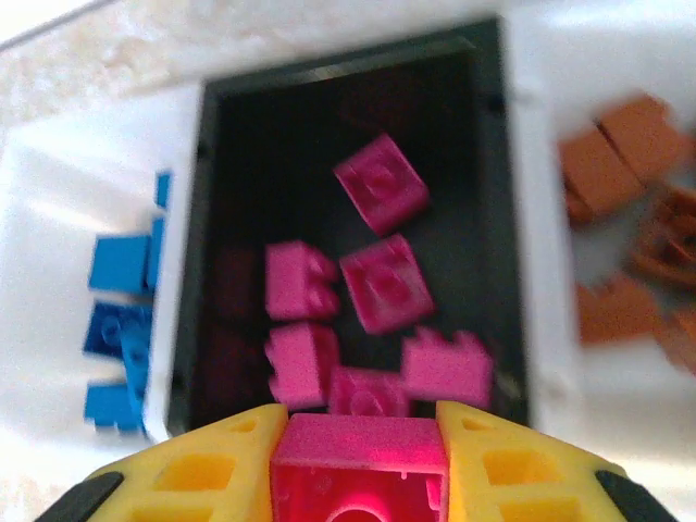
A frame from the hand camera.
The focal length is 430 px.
When point 572,437 and point 459,15 are compared by distance to the camera, the closer is point 572,437.
Measured from the camera, the farther of point 414,72 and point 85,231 is point 85,231.
Of point 535,393 and point 135,447, the more remote from the camera is point 135,447.
